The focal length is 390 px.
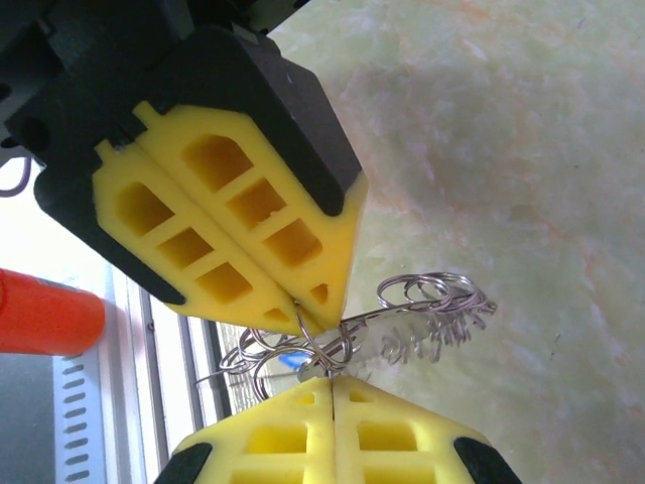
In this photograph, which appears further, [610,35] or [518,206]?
[610,35]

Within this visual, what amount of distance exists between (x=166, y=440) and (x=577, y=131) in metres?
0.386

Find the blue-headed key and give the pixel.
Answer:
(293,359)

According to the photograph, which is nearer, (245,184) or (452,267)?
(245,184)

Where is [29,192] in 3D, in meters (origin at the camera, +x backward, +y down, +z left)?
(-0.375, -0.049, 0.285)

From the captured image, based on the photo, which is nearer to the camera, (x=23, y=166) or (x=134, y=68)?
(x=134, y=68)

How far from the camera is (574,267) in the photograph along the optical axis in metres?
0.270

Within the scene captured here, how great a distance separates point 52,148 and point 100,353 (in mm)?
290

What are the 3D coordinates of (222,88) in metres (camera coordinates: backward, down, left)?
(-0.064, -0.025, 0.017)

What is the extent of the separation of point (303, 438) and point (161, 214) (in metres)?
0.053

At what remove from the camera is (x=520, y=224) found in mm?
286

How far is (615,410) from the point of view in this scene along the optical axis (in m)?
0.241

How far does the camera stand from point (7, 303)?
0.233 m

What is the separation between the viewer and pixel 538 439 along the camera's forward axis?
0.797 feet

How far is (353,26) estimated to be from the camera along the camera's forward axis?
0.369 meters

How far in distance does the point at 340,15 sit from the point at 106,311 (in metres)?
0.341

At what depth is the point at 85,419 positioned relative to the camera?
296 millimetres

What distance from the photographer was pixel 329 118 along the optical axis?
3.79 inches
